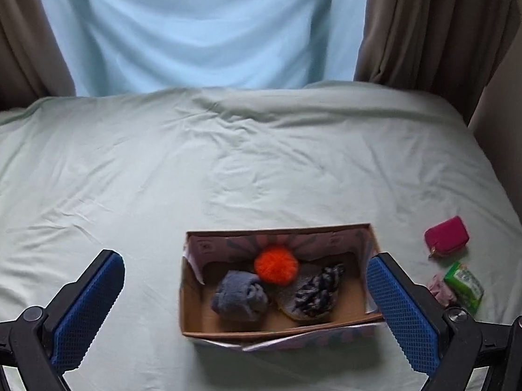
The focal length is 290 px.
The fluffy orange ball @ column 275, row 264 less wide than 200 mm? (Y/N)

Y

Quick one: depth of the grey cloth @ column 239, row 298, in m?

It's about 0.401 m away.

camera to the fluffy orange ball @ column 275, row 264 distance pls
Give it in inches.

Approximately 17.5 in.

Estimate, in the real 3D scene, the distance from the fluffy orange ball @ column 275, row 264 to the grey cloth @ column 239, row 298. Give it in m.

Straight line: 0.082 m.

